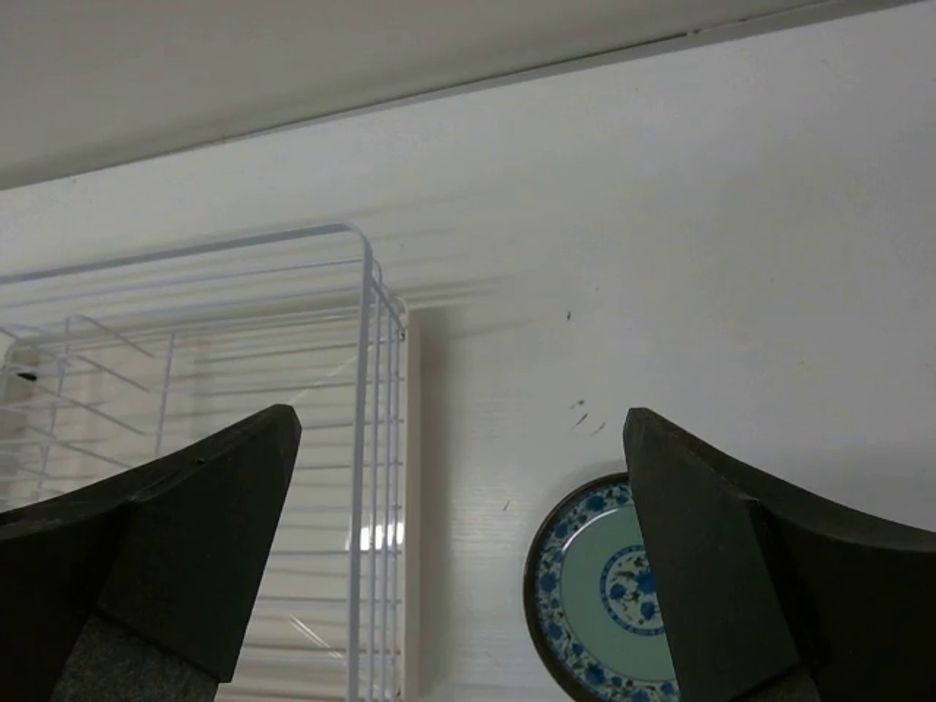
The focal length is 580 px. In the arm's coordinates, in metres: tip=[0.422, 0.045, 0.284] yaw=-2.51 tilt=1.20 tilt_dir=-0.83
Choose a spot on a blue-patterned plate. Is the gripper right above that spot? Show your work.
Blue-patterned plate: pixel (590, 588)
Going straight down, the gripper lands at: (574, 490)
Offset right in the image ≈ 0.007 m
Offset up in the image ≈ -0.062 m
Image right, in the arm's axes = (cos(yaw), sin(yaw)) = (cos(-2.51), sin(-2.51)) = (-0.807, -0.590)
Image up, in the arm's axes = (-sin(yaw), cos(yaw)) = (0.590, -0.807)
Move = offset right × image right + offset up × image up = 0.007 × (-0.807, -0.590) + (-0.062) × (0.590, -0.807) = (-0.042, 0.046) m
Target = tip + move = (0.422, 0.045) + (-0.042, 0.046) = (0.380, 0.091) m
Distance to move = √((-0.042)² + 0.046²) = 0.062 m
Lined up (within 0.02 m)? 0.062 ≥ 0.02, so no
